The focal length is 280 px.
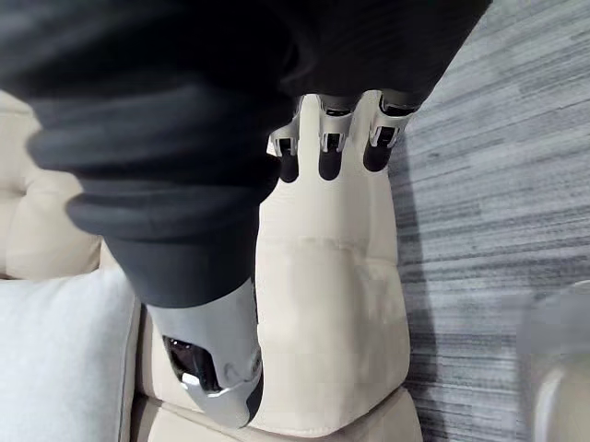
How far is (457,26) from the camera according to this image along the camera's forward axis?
0.071 meters

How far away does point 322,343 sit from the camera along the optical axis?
0.342 m

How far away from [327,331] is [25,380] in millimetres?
465

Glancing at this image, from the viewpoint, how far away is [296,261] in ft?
1.225

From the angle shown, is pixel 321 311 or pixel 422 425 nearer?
pixel 321 311

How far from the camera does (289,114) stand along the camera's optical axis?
0.067m

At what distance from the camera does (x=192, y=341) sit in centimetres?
6.8

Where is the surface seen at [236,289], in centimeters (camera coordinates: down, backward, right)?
(1.4, -6.8, -1.3)

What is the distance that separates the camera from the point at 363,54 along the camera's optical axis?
72mm

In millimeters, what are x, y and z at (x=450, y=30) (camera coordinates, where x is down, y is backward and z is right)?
(-52, -71, 42)

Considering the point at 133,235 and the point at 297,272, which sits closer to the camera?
the point at 133,235

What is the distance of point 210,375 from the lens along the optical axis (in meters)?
0.074

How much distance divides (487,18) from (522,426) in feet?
2.592

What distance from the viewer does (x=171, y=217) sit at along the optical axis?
0.055 metres

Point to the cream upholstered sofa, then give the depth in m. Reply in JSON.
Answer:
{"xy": [323, 303], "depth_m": 0.358}

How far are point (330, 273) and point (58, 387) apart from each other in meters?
0.446

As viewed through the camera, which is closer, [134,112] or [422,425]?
[134,112]

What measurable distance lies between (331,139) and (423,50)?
0.101 meters
